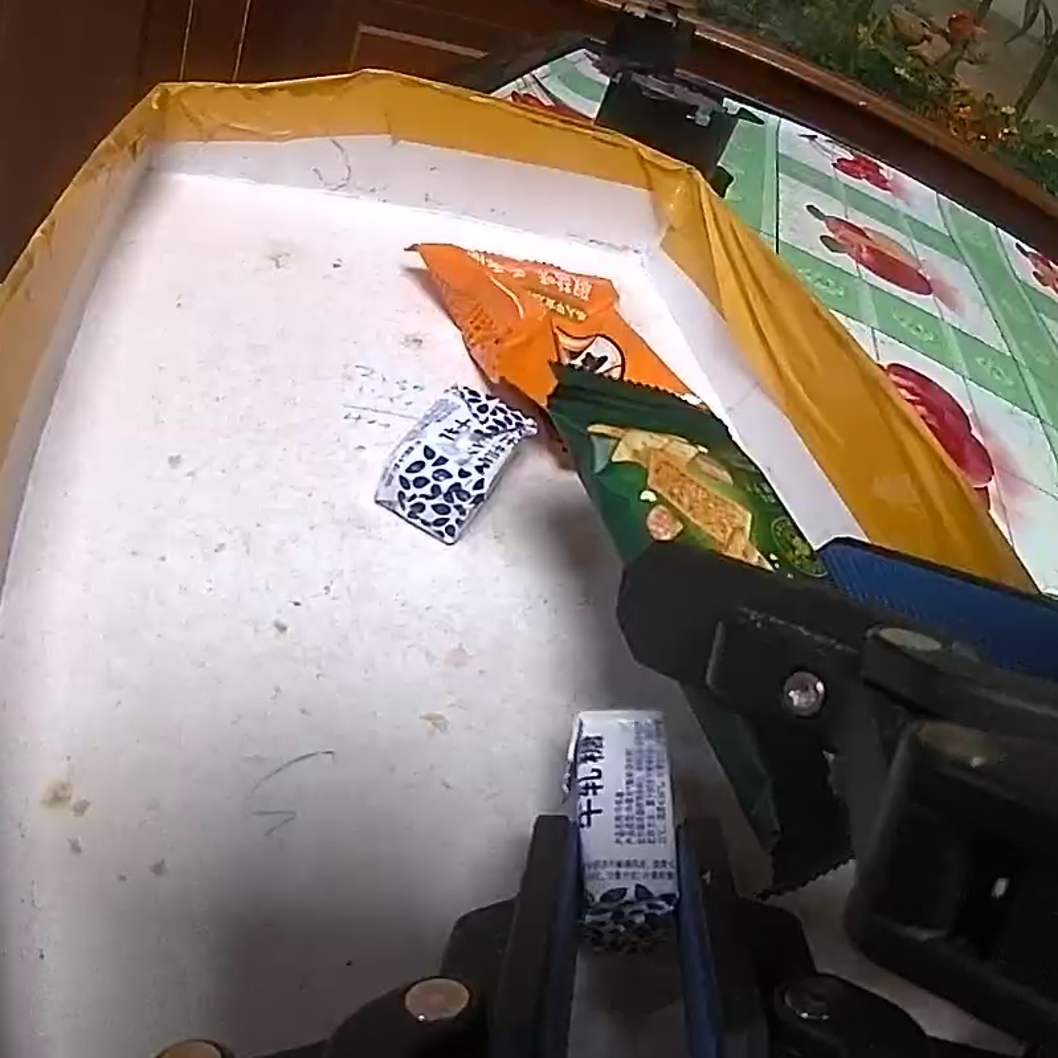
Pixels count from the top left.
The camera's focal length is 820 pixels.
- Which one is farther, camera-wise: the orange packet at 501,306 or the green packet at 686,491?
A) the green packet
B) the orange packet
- B
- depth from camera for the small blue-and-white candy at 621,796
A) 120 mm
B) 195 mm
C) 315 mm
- A
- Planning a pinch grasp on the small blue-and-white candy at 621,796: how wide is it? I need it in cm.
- 1.4 cm
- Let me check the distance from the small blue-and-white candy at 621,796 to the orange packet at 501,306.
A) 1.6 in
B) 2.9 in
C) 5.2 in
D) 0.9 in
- C
